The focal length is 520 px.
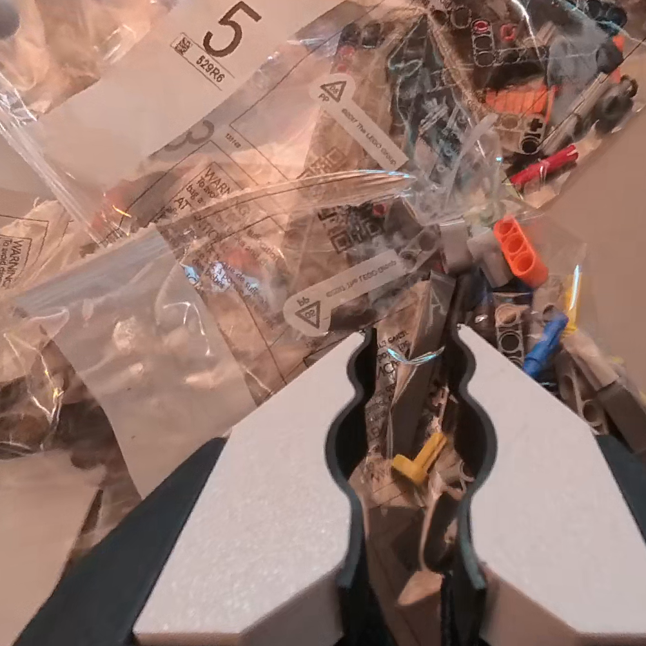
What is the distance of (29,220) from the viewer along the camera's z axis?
0.216m

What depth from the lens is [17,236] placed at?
215mm

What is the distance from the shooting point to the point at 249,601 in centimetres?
6.5

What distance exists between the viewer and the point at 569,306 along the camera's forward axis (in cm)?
14.0

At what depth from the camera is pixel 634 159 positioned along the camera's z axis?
0.531ft

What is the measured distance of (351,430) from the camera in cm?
10.1

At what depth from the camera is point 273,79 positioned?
0.184 m

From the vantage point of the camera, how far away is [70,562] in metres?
0.175
